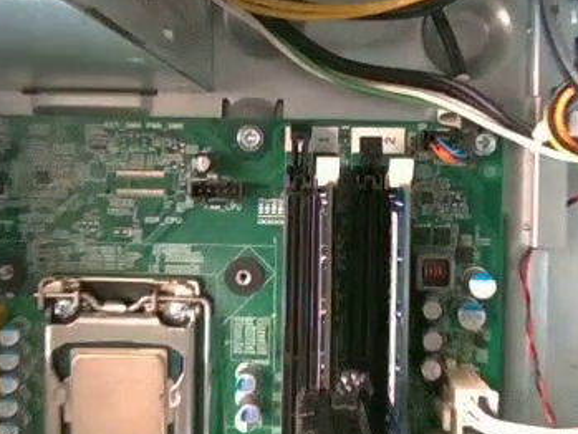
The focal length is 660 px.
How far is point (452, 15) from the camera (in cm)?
21.5
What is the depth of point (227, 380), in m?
0.206
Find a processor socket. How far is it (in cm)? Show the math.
Position in the image: (120, 391)
Opposite edges: (67, 401), (168, 401)
Size in pixels = 168 - 67 = 101 px
True size ~ 3.1 cm
Distance from the camera = focal length * true size / size in pixels = 660 * 3.1 / 101 = 20.3 cm
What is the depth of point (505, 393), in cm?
21.1
